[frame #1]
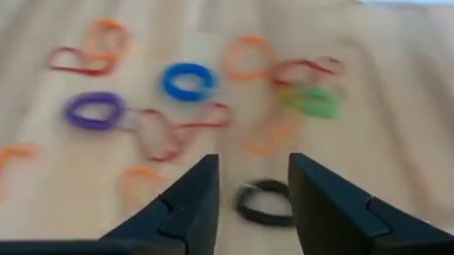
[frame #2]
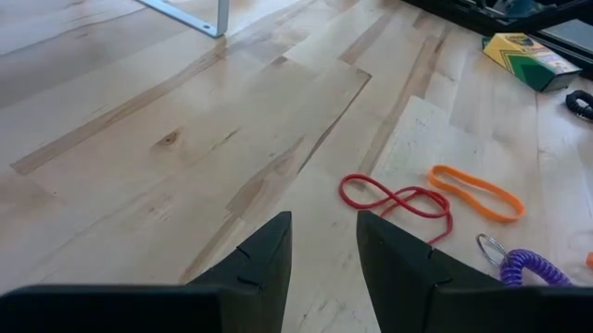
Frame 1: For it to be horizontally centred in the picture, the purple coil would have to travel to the right.
